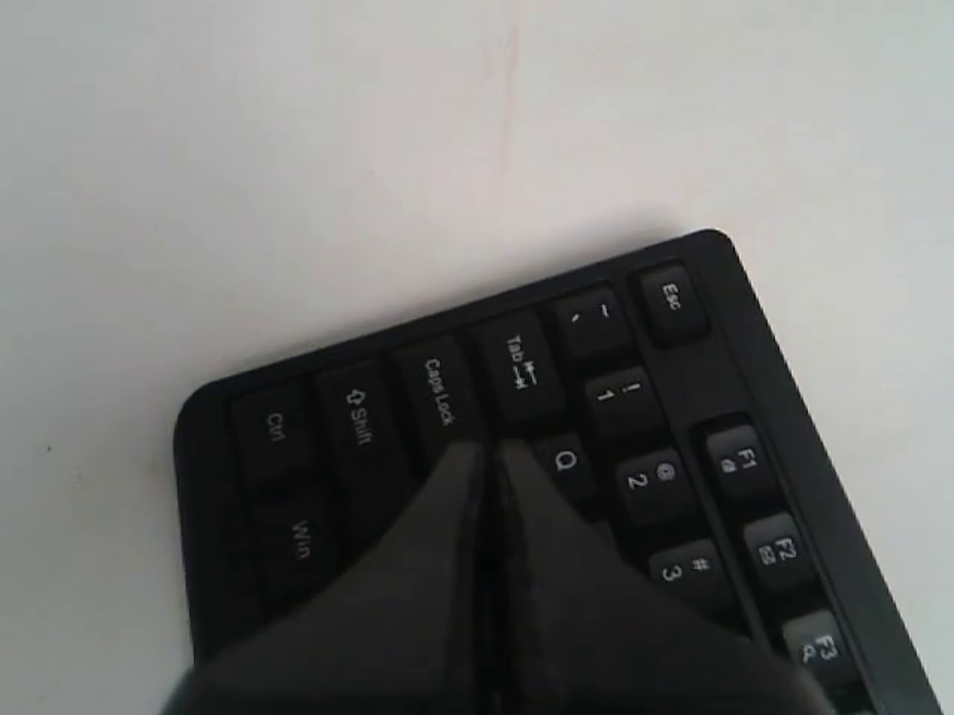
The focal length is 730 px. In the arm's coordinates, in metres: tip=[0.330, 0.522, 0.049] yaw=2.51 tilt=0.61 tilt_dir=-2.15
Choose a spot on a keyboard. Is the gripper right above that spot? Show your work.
Keyboard: pixel (701, 449)
Going straight down, the gripper lands at: (485, 528)
Error right in the image ≈ 0.046 m
Error up in the image ≈ 0.018 m
Image right, in the arm's axes = (cos(yaw), sin(yaw)) = (cos(2.51), sin(2.51)) = (-0.807, 0.590)
Image up, in the arm's axes = (-sin(yaw), cos(yaw)) = (-0.590, -0.807)
Move = error right × image right + error up × image up = 0.046 × (-0.807, 0.590) + 0.018 × (-0.590, -0.807) = (-0.048, 0.013) m
New position = tip + move = (0.330, 0.522) + (-0.048, 0.013) = (0.282, 0.535) m
Distance to move = √((-0.048)² + 0.013²) = 0.050 m
Lined up (within 0.02 m)? 0.050 ≥ 0.02, so no
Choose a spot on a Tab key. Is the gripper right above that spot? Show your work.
Tab key: pixel (522, 362)
Going straight down, the gripper lands at: (485, 528)
Error right in the image ≈ 0.008 m
Error up in the image ≈ 0.037 m
Image right, in the arm's axes = (cos(yaw), sin(yaw)) = (cos(2.51), sin(2.51)) = (-0.807, 0.590)
Image up, in the arm's axes = (-sin(yaw), cos(yaw)) = (-0.590, -0.807)
Move = error right × image right + error up × image up = 0.008 × (-0.807, 0.590) + 0.037 × (-0.590, -0.807) = (-0.028, -0.025) m
New position = tip + move = (0.330, 0.522) + (-0.028, -0.025) = (0.302, 0.497) m
Distance to move = √((-0.028)² + (-0.025)²) = 0.038 m
Lined up (within 0.02 m)? 0.038 ≥ 0.02, so no
